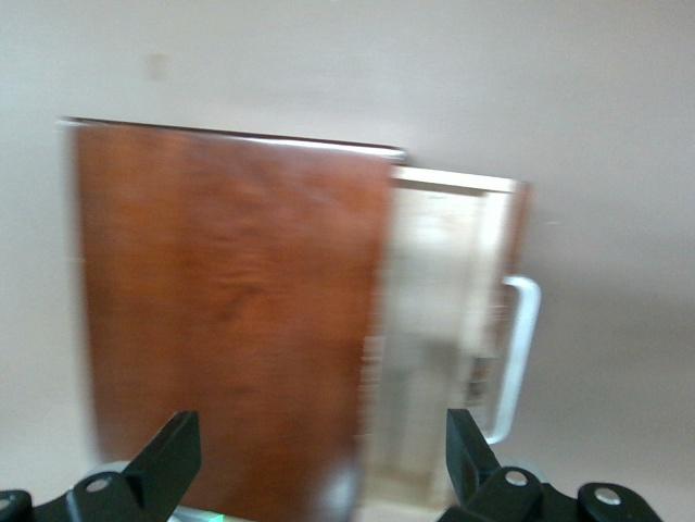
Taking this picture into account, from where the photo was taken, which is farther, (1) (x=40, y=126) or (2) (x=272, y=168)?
(1) (x=40, y=126)

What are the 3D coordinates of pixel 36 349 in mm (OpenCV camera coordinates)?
(-487, 130, 646)

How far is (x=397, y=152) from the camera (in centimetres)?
29.3

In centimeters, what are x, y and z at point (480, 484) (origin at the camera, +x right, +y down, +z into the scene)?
(3.5, 5.9, 11.2)

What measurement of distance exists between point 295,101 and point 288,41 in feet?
0.218

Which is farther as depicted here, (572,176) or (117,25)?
(117,25)

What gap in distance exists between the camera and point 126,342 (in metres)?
0.361

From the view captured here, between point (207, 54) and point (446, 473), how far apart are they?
1.783 ft

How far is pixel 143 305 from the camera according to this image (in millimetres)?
350

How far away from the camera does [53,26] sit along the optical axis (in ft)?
1.726

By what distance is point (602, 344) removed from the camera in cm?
50.4

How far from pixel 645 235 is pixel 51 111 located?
2.467ft

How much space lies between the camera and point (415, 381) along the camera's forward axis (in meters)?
0.409

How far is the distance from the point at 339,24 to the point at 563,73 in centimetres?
25.1

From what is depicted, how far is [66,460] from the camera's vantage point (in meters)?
0.685

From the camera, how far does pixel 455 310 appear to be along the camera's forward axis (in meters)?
0.388

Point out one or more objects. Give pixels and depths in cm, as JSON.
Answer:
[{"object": "box", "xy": [228, 305], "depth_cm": 33.7}]

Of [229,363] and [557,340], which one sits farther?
[557,340]
